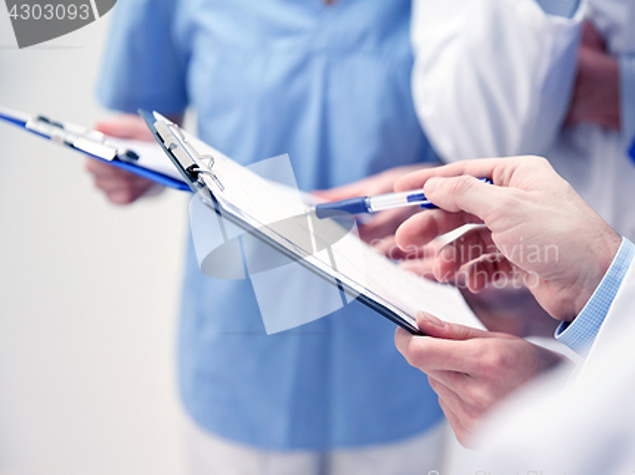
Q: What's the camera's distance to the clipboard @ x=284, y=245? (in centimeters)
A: ~38.4 cm
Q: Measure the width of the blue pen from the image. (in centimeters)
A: ~1.0 cm
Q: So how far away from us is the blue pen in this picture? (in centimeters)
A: ~46.3 cm
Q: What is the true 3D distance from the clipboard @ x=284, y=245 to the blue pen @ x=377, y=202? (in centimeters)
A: ~10.2 cm
